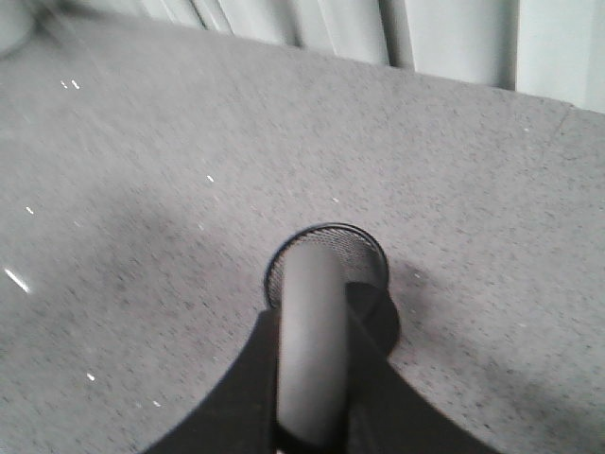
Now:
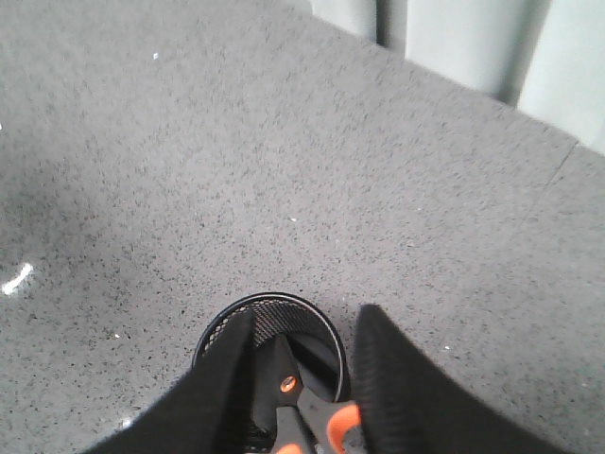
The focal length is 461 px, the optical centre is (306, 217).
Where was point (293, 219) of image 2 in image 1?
[336, 200]
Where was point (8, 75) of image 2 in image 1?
[96, 135]
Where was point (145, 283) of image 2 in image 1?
[216, 264]
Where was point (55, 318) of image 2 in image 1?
[143, 300]
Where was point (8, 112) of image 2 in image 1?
[97, 160]
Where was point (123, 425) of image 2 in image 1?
[205, 373]
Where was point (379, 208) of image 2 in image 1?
[407, 180]
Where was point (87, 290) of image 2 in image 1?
[169, 276]
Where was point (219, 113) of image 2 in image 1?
[266, 134]
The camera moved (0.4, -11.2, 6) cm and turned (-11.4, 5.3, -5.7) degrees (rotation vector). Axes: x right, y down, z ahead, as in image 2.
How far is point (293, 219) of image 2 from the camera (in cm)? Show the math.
In image 1: (336, 200)
Lens distortion: small
Without the rotation = (336, 200) rotated by (11.4, -5.3, 5.7) degrees = (300, 107)
Disparity in y = 107 - 219 = -112 px
Pixels from centre = 107 - 217 = -110 px
Depth = (focal length * move down - pixels from centre * move ahead) / disparity = (461 * (-11.2) - (-110) * 6) / (-112) = (-5163.2 - (-660)) / (-112) = -4503.2 / (-112) = 40.2 cm
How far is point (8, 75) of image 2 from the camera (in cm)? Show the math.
In image 1: (96, 135)
Lens distortion: small
Without the rotation = (96, 135) rotated by (11.4, -5.3, 5.7) degrees = (41, 3)
Disparity in y = 3 - 75 = -72 px
Pixels from centre = 3 - 217 = -214 px
Depth = (focal length * move down - pixels from centre * move ahead) / disparity = (461 * (-11.2) - (-214) * 6) / (-72) = (-5163.2 - (-1284)) / (-72) = -3879.2 / (-72) = 53.9 cm
